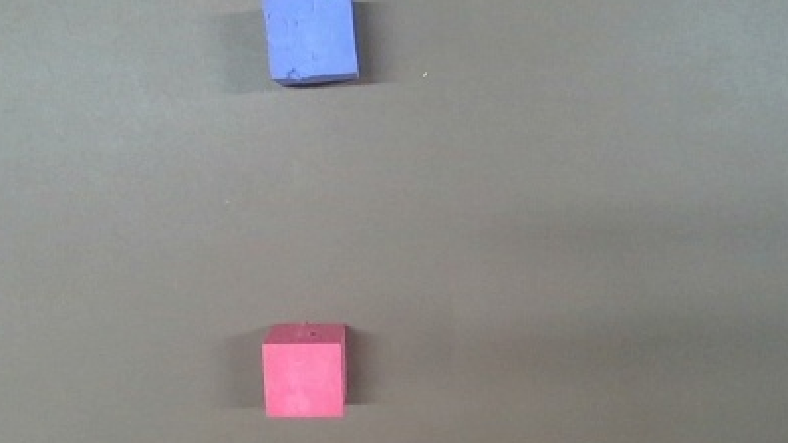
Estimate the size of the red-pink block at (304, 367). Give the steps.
Physical size ≈ 7.1 cm
Opposite edges: (304, 324), (304, 416)
Apparent size = 416 - 324 = 92 px
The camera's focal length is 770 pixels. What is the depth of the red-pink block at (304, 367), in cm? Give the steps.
Depth = focal length × physical size / apparent size = 770 × 7.1 / 92 = 59.4 cm
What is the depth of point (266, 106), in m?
0.59
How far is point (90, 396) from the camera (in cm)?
64.7
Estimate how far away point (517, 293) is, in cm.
62.1
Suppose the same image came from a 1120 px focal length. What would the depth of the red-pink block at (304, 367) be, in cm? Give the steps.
Depth = focal length × physical size / apparent size = 1120 × 7.1 / 92 = 86.4 cm
